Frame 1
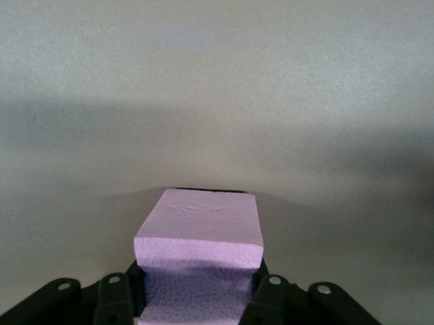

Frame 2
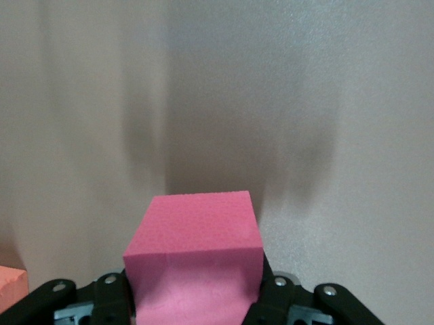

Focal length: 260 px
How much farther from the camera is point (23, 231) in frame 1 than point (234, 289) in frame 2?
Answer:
0.070 m
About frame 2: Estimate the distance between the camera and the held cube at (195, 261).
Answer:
Approx. 0.113 m
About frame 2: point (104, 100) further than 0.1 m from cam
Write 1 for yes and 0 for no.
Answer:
1
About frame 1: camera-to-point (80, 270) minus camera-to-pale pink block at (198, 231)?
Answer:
Approx. 0.074 m
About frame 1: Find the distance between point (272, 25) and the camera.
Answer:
Approx. 0.159 m
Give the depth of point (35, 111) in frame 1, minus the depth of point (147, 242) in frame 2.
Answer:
0.050 m
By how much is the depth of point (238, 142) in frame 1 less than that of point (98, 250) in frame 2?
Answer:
0.039 m
